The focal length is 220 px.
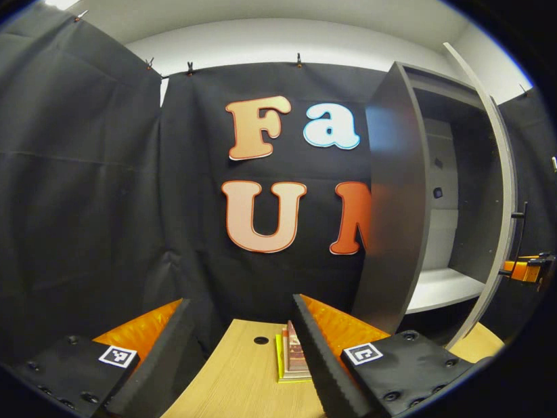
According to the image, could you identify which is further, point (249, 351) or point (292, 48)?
point (292, 48)

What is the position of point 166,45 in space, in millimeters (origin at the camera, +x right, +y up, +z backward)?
(-658, 1225, -879)

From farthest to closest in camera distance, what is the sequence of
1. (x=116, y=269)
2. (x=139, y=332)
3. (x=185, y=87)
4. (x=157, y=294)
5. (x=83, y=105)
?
(x=185, y=87), (x=157, y=294), (x=116, y=269), (x=83, y=105), (x=139, y=332)

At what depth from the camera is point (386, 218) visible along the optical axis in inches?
22.25

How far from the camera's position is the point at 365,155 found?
82.4 cm

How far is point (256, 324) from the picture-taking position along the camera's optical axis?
836mm

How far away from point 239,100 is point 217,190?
0.48 meters

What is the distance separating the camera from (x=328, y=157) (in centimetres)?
84.2

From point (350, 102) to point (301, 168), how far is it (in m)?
0.44

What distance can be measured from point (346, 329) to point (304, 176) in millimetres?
781

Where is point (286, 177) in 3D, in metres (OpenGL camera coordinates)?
(0.034, 0.142, -0.852)

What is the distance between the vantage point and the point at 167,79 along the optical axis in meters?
0.82

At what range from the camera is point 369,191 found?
80.9cm

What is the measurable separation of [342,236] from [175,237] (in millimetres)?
693

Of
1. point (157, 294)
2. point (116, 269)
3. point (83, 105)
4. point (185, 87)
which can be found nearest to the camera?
point (83, 105)

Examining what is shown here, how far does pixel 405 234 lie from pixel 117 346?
523 mm

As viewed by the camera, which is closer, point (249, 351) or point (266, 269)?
point (249, 351)

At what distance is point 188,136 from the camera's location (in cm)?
85.9

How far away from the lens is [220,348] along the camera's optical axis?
2.028 ft

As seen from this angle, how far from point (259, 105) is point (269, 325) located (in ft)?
3.63

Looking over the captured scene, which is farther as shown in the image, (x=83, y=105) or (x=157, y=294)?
(x=157, y=294)

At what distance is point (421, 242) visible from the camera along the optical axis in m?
0.36

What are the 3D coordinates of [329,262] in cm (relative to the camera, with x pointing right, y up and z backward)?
(21.7, -24.7, -84.9)
